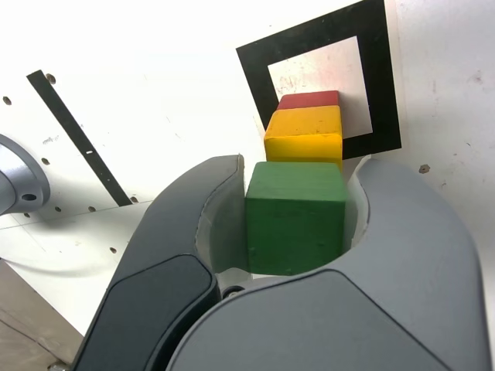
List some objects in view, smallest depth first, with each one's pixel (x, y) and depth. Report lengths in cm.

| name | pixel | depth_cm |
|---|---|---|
| yellow block | [308, 134] | 15.0 |
| red block | [323, 98] | 20.6 |

